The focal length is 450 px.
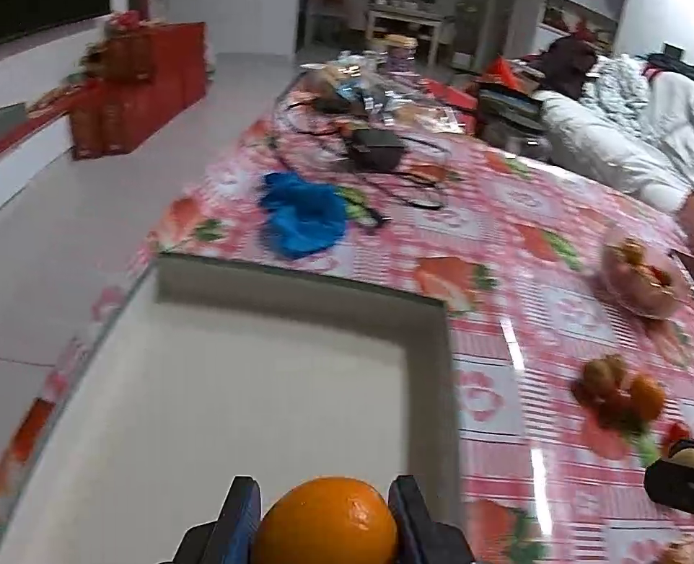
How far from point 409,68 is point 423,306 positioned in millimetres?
1111

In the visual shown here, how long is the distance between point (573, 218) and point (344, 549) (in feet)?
1.94

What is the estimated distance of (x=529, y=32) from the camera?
12.900 feet

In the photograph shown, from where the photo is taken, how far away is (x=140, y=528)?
17.6 cm

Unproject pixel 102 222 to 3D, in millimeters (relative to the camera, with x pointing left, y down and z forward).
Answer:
(861, -252, 1418)

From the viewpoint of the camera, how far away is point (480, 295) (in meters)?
0.37

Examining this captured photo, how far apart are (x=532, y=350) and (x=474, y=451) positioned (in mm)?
118

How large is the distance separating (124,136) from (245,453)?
2.12 meters

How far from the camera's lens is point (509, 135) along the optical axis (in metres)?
0.96

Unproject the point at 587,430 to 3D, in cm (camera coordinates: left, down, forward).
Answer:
(-17.4, 9.7, 27.0)

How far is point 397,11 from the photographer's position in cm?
489.9

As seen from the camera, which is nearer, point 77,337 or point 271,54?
point 77,337

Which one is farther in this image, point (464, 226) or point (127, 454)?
point (464, 226)

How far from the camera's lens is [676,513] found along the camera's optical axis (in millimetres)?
219

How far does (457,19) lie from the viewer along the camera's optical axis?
5107mm

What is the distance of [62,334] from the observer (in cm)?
98.5

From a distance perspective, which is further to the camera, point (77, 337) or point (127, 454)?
point (77, 337)
